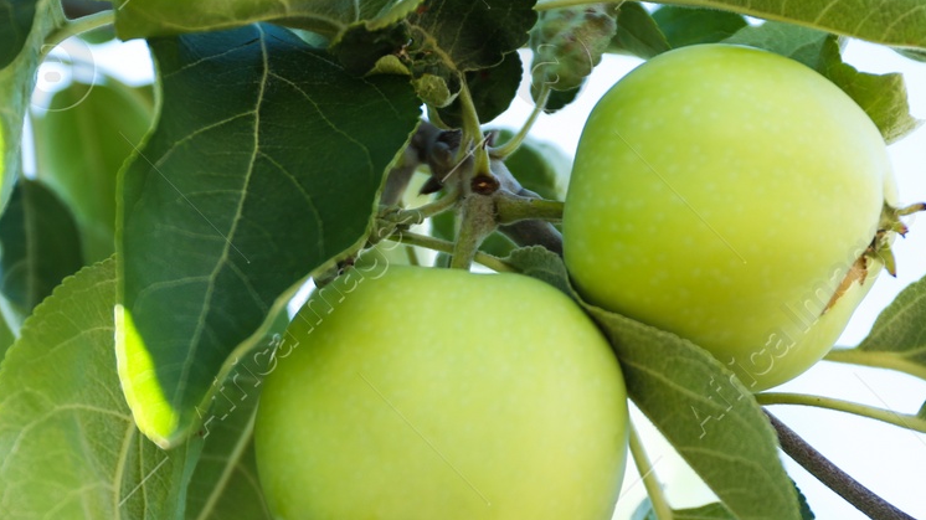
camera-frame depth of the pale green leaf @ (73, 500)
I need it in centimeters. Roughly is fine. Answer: 33
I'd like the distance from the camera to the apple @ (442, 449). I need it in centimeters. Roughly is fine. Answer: 31
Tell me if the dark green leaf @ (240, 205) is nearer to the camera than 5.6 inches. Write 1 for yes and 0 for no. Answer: 0
